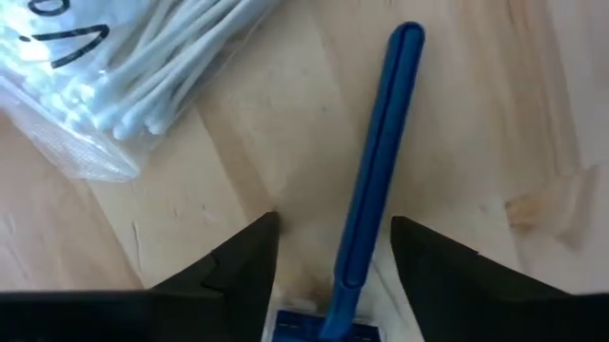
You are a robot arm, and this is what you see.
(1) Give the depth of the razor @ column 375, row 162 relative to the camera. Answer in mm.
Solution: 97mm
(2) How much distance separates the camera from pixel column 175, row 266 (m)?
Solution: 0.107m
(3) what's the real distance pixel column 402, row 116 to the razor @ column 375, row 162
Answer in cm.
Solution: 1.7cm
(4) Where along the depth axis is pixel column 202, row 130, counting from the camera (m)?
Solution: 0.100m
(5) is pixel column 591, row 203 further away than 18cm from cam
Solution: No
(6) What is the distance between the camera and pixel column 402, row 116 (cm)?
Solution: 9.6cm
